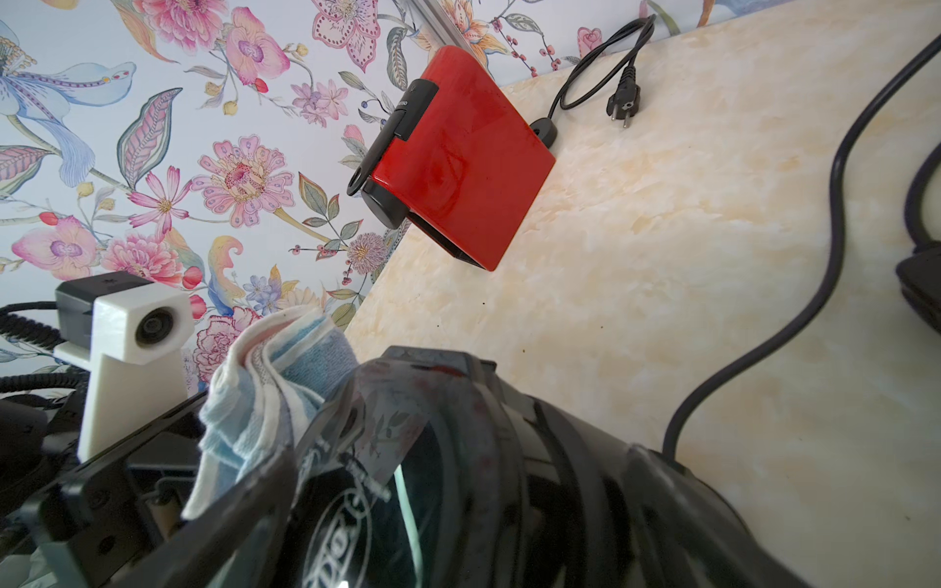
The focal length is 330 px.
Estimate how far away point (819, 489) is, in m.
0.183
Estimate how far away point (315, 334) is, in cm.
16.1
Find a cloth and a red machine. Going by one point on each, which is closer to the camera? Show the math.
Cloth: pixel (279, 374), depth ~ 14.4 cm
Red machine: pixel (456, 166), depth ~ 40.2 cm
Compare the depths: 14.4 < 40.2
Answer: cloth
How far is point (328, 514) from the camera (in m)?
0.085
